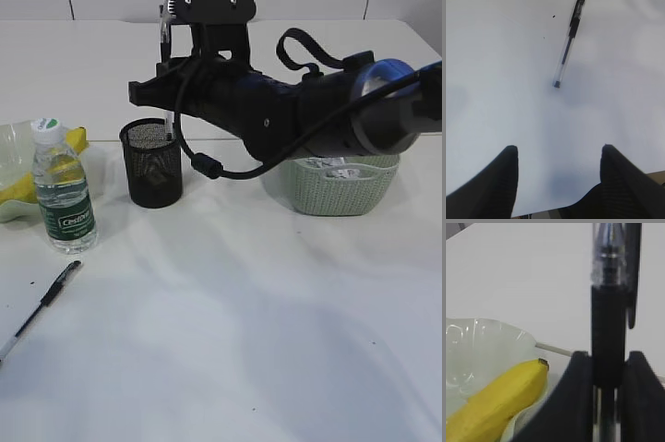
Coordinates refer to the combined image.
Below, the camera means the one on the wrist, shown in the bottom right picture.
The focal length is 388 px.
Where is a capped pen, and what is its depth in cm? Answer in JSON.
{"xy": [610, 264], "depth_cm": 10.2}
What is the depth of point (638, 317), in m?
0.488
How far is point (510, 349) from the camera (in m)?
0.403
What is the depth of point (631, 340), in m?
0.455
